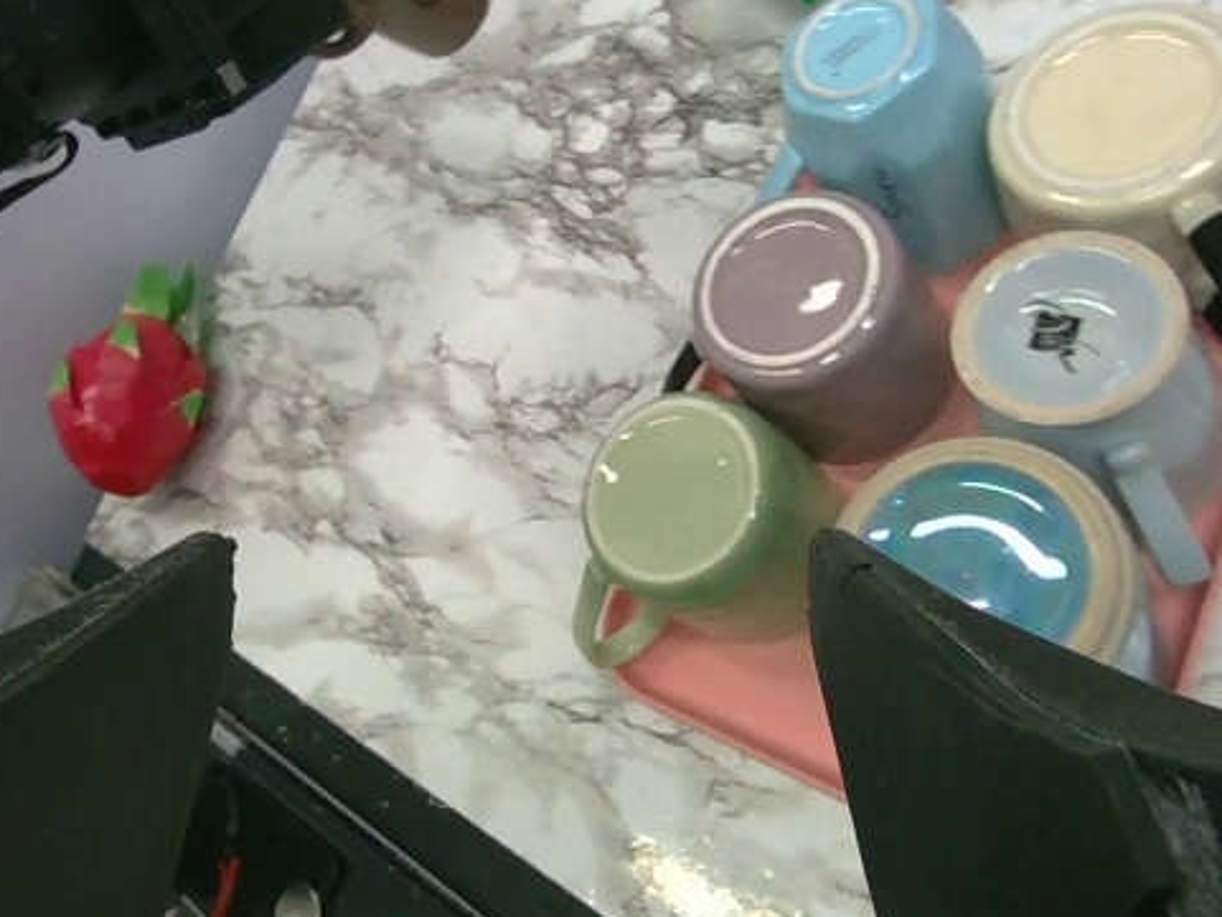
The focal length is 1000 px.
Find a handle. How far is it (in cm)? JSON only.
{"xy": [1152, 504], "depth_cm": 30.9}
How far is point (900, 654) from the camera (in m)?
0.11
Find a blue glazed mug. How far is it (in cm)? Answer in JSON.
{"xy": [887, 80], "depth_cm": 35.0}
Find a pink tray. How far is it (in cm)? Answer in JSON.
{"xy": [745, 694], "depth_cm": 41.6}
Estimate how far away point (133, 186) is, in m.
0.71
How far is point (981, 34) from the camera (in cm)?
46.5
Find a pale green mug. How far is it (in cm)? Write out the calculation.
Position in the image: (707, 504)
Edges: (701, 631), (721, 398)
Span in pixels = sqrt((721 - 701)^2 + (631 - 398)^2) = 234 px
Real span: about 9.0 cm
Distance = focal length * real span / span in pixels = 1000 * 9.0 / 234 = 38.5 cm
